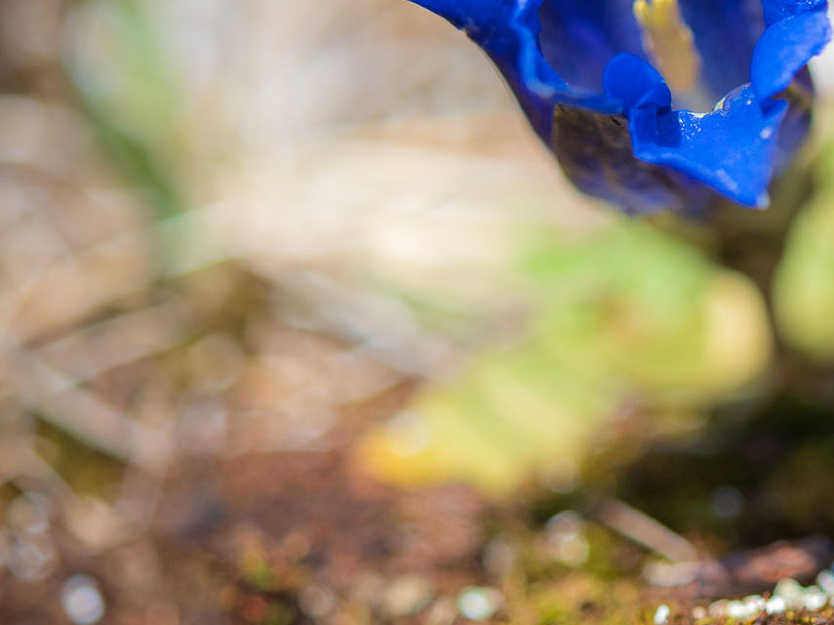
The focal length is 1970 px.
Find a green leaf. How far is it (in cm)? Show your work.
Pixel: (584, 364)
Edge pixels: (375, 472), (745, 281)
Size in the image = √((745 - 375)² + (472 - 281)²) = 416 px
True size ≈ 3.6 cm
Depth = focal length · true size / size in the image = 1970 · 3.6 / 416 = 17.0 cm
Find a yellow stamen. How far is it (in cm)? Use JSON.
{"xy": [670, 47], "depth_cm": 14.9}
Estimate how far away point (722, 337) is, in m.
0.172
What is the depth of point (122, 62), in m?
0.204
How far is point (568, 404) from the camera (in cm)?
16.7
